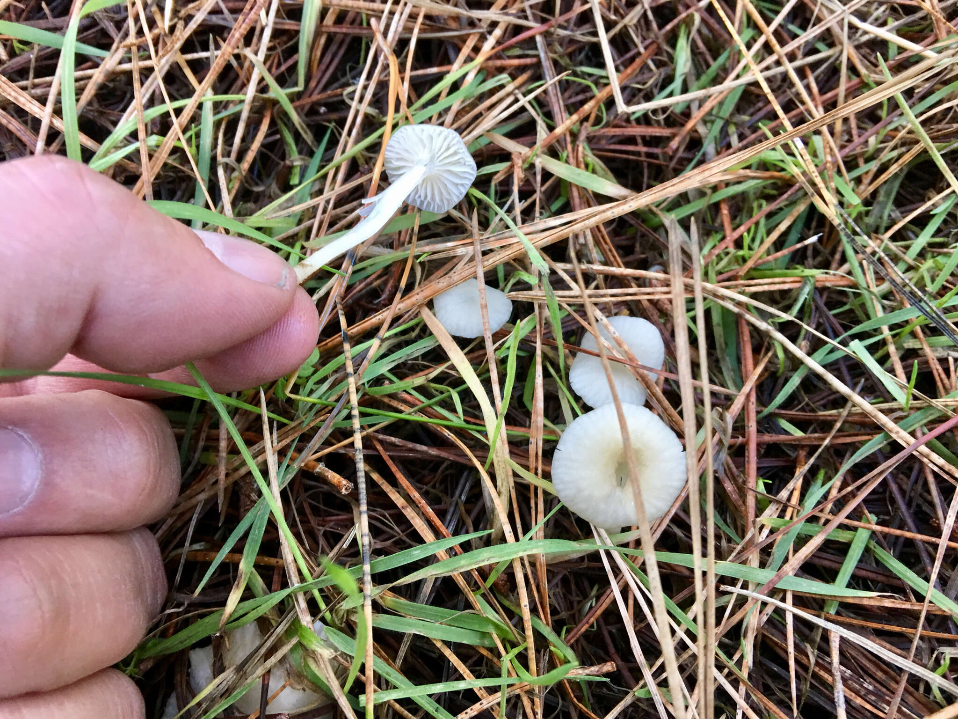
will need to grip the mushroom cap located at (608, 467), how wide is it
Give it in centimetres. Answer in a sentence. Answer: The width of the mushroom cap located at (608, 467) is 1.7 cm.
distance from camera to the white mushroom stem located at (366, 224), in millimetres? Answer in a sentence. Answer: Relative to the camera, the white mushroom stem located at (366, 224) sits at a depth of 99 mm.
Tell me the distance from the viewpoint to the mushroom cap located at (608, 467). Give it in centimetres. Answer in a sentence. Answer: The mushroom cap located at (608, 467) has a depth from the camera of 9.3 cm.
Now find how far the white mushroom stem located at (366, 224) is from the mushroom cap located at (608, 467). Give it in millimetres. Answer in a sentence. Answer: The distance separating the mushroom cap located at (608, 467) and the white mushroom stem located at (366, 224) is roughly 45 mm.
